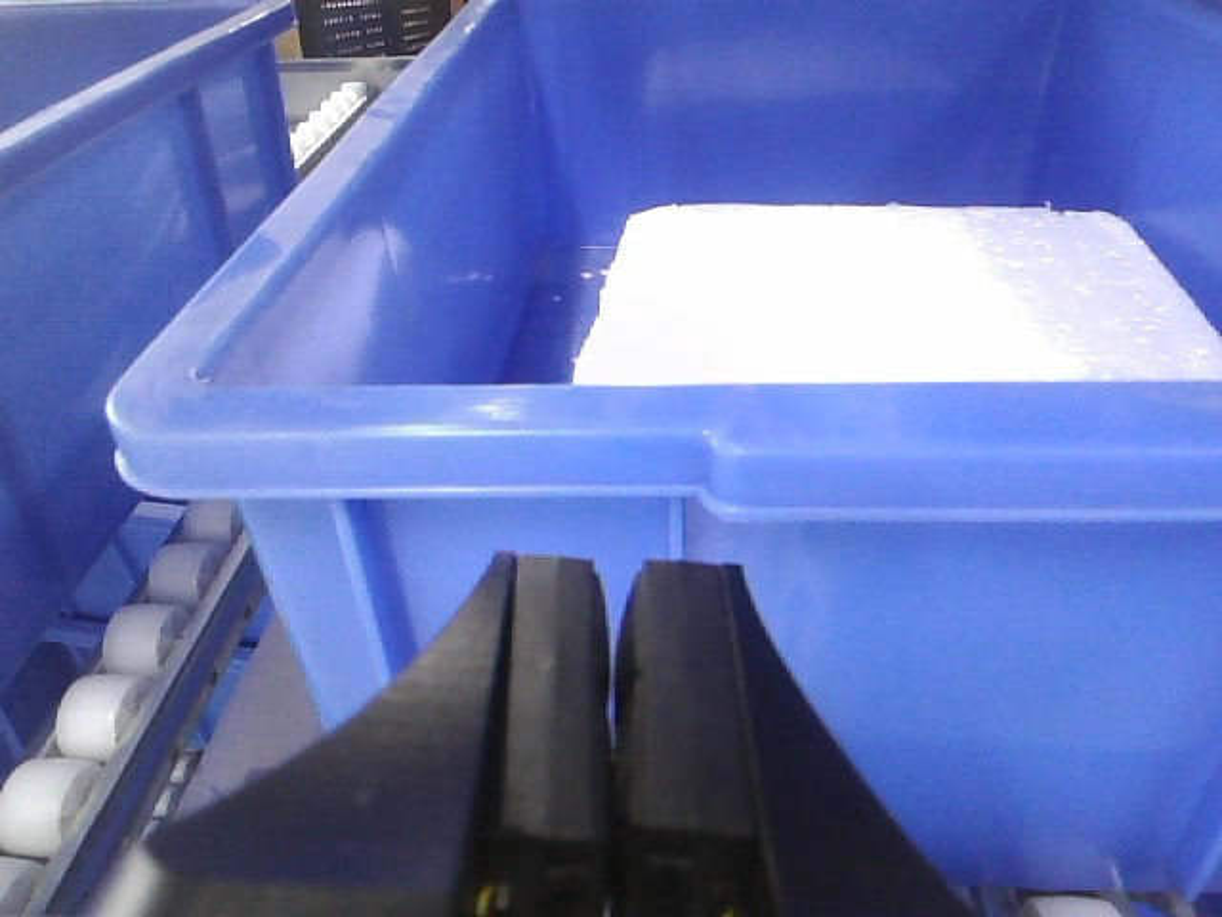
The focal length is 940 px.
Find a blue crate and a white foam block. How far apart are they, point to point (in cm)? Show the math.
Blue crate: pixel (669, 438), depth ≈ 16.0 cm
White foam block: pixel (898, 285), depth ≈ 40.5 cm
Difference in the image plane ≈ 13.3 cm
Depth difference = 40.5 − 16.0 = 24.5 cm
Straight-line distance = √(difference in the image plane² + depth difference²) = √(13.3² + 24.5²) = 27.9 cm
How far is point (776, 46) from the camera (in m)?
0.56
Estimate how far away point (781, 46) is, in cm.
56.4
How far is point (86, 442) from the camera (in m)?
0.38
